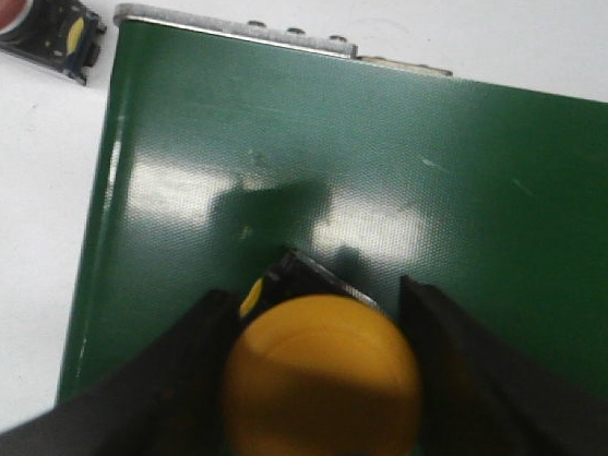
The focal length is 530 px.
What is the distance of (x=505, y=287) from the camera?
0.18 m

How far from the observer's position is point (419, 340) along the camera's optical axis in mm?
115

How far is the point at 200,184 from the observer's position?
0.18 meters

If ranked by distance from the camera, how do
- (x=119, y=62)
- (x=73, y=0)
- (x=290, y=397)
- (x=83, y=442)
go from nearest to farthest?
(x=83, y=442) < (x=290, y=397) < (x=119, y=62) < (x=73, y=0)

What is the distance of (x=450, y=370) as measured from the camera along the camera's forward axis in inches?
3.80

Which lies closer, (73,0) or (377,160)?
(377,160)

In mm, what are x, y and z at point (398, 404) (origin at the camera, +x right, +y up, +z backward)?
(18, -33, -104)

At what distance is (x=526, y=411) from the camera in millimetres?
73

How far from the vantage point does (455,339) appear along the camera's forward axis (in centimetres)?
9.6

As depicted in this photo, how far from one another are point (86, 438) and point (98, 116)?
0.656 ft

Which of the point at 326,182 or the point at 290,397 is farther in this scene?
the point at 326,182

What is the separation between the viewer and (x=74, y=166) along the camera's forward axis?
0.24 metres

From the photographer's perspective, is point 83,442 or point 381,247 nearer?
point 83,442

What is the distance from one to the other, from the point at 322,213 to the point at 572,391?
0.355 feet

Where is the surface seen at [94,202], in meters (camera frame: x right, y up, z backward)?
(-0.069, 0.009, -0.178)

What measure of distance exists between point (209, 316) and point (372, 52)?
17.8 centimetres

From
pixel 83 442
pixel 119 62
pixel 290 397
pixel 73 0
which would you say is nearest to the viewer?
pixel 83 442

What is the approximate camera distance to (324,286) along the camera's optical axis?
149mm

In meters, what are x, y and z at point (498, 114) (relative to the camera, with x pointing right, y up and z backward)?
(0.065, 0.038, -0.177)

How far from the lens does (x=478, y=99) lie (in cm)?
17.7

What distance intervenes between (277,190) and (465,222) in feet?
0.21

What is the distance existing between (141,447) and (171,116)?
0.402 feet
